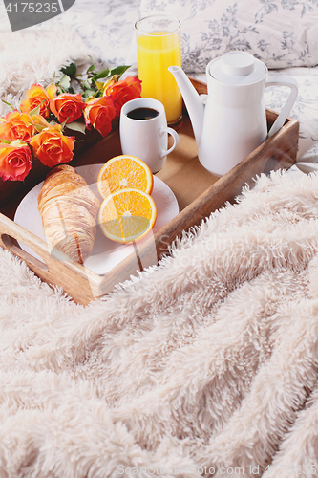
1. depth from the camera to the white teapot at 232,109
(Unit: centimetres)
It's 72.4 cm away.
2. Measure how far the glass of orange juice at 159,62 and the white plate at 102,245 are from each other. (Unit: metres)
Straight line: 0.319 m.
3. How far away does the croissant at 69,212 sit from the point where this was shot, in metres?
0.703 m.
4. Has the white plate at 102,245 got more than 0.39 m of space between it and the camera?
Yes.
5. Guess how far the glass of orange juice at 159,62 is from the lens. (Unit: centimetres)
It's roughly 84.7 cm from the lens.
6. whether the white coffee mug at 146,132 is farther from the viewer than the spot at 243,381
Yes.
